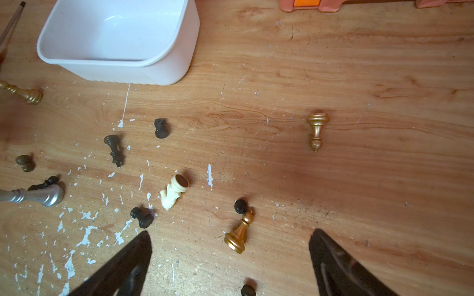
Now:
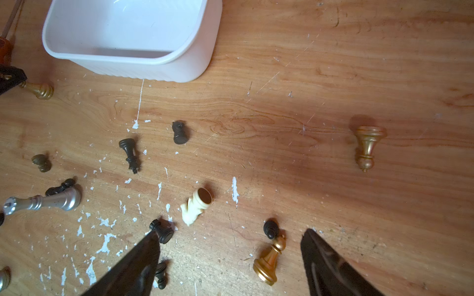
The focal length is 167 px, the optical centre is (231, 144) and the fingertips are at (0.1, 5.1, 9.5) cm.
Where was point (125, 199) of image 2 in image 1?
[108, 192]
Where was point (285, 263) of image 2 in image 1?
[253, 236]
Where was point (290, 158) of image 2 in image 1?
[256, 145]
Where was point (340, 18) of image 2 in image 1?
[294, 33]
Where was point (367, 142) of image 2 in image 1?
[316, 127]
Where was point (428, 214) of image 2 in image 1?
[366, 183]
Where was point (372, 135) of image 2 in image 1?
[318, 120]
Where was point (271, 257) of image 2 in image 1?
[240, 229]
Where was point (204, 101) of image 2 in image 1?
[184, 101]
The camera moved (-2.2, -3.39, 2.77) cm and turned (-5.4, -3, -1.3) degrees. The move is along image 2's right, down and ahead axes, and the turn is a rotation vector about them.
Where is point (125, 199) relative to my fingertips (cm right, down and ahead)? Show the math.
In image 1: (108, 192)
Lens distortion: small
With the camera's turn undone = (108, 192) rotated by (5.4, 3, 1.3) degrees = (123, 171)
Shift in y = 171 - 199 = -28 px
Pixels from centre = 171 - 144 = 27 px
Depth = (focal length * move down - pixels from centre * move ahead) / shift = (167 * (-3.39) - 27 * 2.77) / (-28) = (-566.13 - 74.79) / (-28) = -640.92 / (-28) = 22.9 cm
Right of the camera ~ -14.6 cm
Down from the camera ~ 7.1 cm
Offset = (right, down, depth) - fingertips = (-14.6, 7.1, 22.9) - (0.1, 5.1, 9.5) = (-14.7, 2.0, 13.4) cm
Would closing now pinch that exact spot? no
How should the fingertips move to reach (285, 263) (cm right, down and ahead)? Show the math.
In image 1: (253, 236)
Lens distortion: small
With the camera's turn undone = (253, 236) rotated by (5.4, 3, 1.3) degrees = (259, 218)
Shift in y = 218 - 263 = -45 px
Pixels from centre = 218 - 144 = 74 px
Depth = (focal length * move down - pixels from centre * move ahead) / shift = (167 * (-3.39) - 74 * 2.77) / (-45) = (-566.13 - 204.98) / (-45) = -771.11 / (-45) = 17.1 cm
Right of the camera ~ 5.5 cm
Down from the camera ~ 11.4 cm
Offset = (right, down, depth) - fingertips = (5.5, 11.4, 17.1) - (0.1, 5.1, 9.5) = (5.4, 6.3, 7.6) cm
Would closing now pinch that exact spot? no
